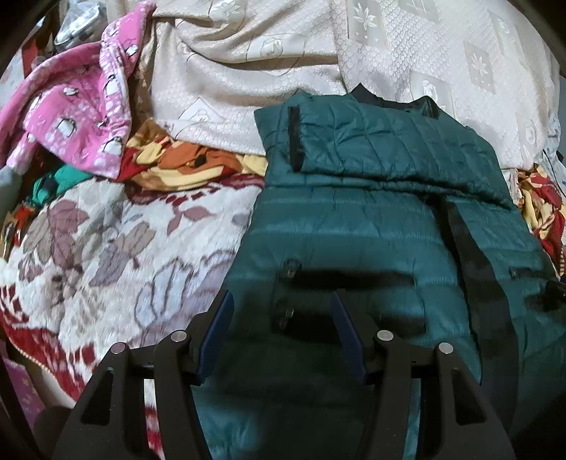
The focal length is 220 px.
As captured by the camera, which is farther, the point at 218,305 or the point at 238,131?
the point at 238,131

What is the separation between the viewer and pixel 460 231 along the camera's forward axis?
0.185m

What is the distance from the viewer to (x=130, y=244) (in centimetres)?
24.9

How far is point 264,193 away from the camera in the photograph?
0.825 feet

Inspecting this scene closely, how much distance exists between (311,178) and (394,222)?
0.111m

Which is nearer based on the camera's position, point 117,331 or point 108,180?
point 117,331

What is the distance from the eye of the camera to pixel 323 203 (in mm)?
221

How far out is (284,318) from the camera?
140 mm

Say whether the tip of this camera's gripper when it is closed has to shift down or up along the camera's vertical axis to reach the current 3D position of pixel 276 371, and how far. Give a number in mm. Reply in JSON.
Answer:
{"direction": "down", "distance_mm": 46}

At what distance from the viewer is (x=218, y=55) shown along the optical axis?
1.020 feet

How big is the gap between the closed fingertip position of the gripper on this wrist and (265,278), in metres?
0.034

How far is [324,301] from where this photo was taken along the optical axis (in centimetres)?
14.7

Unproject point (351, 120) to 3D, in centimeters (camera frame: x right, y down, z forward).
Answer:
(9.3, -15.9, 25.4)

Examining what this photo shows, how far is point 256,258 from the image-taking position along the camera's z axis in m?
0.173

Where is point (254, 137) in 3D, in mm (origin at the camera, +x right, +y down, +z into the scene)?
(-48, -170, 342)

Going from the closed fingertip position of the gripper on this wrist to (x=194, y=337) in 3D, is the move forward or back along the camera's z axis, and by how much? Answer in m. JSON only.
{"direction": "back", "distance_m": 0.055}

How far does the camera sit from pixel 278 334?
13.3 cm

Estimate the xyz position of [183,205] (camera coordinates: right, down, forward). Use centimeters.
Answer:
(-15.1, -4.9, 30.4)

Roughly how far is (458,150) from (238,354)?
391 millimetres

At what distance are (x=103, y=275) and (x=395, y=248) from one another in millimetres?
347

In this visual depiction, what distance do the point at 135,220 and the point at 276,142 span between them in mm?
255

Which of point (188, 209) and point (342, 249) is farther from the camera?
point (188, 209)

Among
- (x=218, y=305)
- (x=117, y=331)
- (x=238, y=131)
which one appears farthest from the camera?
(x=238, y=131)

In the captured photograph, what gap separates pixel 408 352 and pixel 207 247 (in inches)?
7.99

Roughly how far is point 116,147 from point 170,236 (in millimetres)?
236

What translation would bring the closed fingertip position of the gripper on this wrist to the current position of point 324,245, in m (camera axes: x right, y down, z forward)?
(0.035, -0.028, 0.051)

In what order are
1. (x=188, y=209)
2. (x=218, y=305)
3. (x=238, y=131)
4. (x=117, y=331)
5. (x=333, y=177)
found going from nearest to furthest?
(x=218, y=305), (x=117, y=331), (x=333, y=177), (x=188, y=209), (x=238, y=131)
